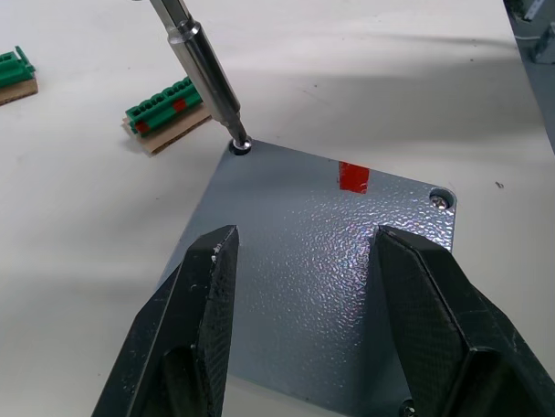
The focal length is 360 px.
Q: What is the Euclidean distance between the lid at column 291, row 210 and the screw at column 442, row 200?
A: 0.049 m
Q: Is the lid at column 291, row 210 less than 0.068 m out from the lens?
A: no
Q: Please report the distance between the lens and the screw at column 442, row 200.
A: 0.113 m
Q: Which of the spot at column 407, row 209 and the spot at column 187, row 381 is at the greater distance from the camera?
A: the spot at column 407, row 209
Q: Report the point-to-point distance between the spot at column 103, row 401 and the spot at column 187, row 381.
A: 0.013 m
